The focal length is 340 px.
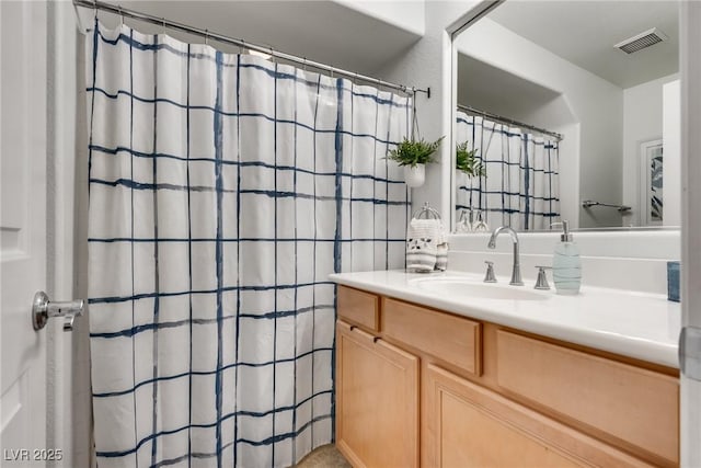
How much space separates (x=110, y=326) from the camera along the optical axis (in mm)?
1196

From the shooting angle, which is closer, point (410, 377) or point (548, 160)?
point (410, 377)

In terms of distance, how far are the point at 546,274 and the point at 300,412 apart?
119 centimetres

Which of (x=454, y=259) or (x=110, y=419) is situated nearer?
(x=110, y=419)

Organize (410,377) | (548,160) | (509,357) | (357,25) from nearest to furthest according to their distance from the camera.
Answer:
1. (509,357)
2. (410,377)
3. (548,160)
4. (357,25)

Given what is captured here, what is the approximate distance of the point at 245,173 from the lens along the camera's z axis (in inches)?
56.1

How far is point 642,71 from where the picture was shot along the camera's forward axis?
3.47 ft

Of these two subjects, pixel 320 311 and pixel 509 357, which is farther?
pixel 320 311

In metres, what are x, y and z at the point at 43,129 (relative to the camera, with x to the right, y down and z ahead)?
(-0.52, -0.18, 0.58)

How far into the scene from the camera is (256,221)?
4.66ft

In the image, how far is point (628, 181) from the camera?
1.11 metres

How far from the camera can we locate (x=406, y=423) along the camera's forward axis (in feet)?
3.47

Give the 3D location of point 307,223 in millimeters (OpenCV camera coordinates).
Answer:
(-198, -50, 1543)

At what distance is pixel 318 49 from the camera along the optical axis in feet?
5.94

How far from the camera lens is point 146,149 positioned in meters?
1.27

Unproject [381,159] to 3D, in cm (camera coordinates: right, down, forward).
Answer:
(16, -38, 174)

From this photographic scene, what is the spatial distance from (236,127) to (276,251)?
55cm

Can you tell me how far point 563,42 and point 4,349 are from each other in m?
1.71

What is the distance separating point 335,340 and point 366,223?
23.1 inches

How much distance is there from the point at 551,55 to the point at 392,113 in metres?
0.73

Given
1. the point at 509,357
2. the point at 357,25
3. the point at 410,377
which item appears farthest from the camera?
the point at 357,25

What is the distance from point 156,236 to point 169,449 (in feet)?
2.70

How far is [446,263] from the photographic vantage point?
1.60 m
